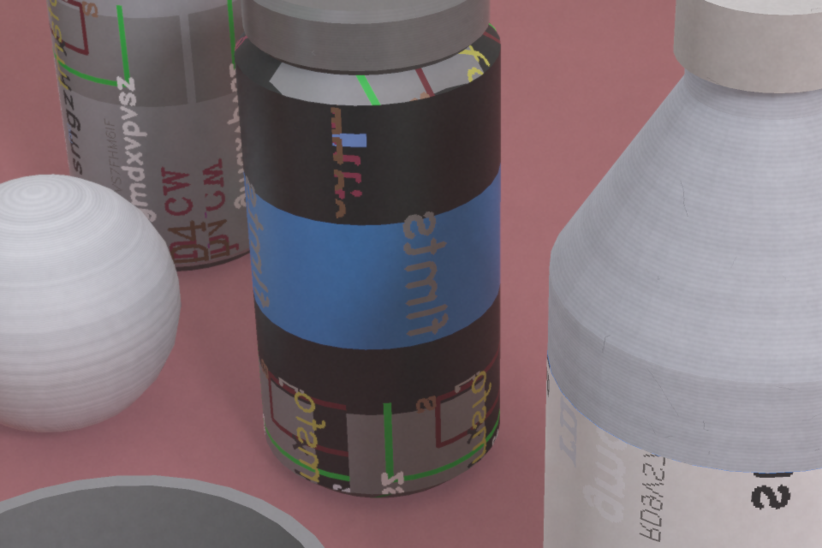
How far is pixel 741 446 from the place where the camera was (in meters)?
0.297

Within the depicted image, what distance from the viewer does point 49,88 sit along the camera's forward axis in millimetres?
667

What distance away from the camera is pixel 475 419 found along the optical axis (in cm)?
45.8

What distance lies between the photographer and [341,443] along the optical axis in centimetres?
44.9

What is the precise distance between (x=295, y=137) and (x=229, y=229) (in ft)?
0.480

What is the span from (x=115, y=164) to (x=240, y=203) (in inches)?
1.52

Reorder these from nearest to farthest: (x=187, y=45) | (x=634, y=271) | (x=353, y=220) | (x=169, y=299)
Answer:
1. (x=634, y=271)
2. (x=353, y=220)
3. (x=169, y=299)
4. (x=187, y=45)

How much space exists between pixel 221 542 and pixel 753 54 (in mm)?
133

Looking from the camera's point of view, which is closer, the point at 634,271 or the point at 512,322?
the point at 634,271

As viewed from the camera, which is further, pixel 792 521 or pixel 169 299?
pixel 169 299

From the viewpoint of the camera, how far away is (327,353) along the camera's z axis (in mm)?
436

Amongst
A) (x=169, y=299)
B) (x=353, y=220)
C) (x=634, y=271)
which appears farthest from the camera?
(x=169, y=299)

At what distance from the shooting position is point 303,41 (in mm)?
398

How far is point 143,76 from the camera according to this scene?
20.46 inches

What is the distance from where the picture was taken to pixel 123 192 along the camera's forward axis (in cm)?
54.2

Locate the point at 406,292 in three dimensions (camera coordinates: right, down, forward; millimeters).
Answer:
(-1, 4, 426)

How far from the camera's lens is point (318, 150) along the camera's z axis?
0.408 m

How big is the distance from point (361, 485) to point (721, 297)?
181 mm

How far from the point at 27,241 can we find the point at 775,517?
0.218 meters

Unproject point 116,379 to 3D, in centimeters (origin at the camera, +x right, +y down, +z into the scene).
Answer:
(-7.3, 2.6, 46.3)

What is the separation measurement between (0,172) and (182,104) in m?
0.115

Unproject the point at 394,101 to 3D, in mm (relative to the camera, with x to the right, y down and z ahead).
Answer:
(-4, -37, 400)
